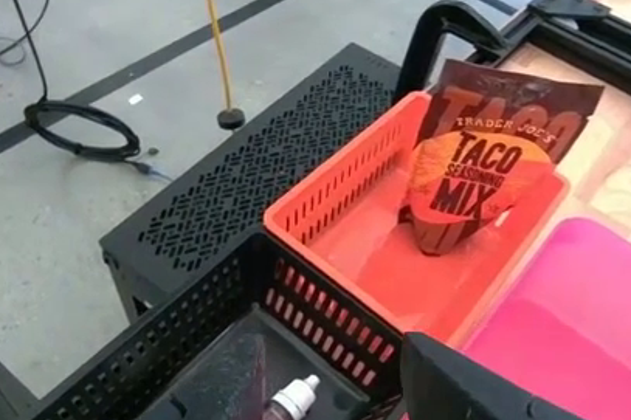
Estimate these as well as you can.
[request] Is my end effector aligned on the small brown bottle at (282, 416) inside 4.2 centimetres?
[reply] Nope
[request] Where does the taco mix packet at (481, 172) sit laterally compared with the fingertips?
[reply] Right 9.8 centimetres
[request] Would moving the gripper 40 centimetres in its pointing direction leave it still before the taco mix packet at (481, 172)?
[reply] Nope
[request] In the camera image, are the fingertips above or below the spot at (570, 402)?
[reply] Above
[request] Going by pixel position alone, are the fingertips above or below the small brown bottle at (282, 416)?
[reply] Above
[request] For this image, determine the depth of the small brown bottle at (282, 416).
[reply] Approximately 23.9 centimetres
